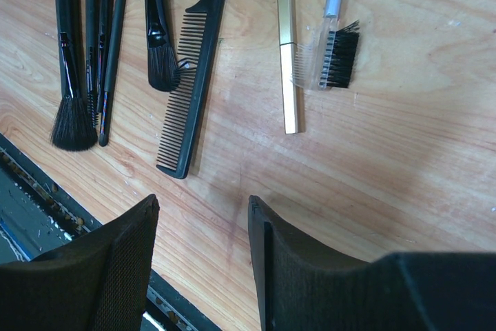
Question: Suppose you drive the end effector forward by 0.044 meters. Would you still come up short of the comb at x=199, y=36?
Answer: Yes.

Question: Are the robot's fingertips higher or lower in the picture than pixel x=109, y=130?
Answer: Lower.

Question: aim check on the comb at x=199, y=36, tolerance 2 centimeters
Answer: No.

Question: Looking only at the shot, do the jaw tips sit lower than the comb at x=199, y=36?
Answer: Yes.

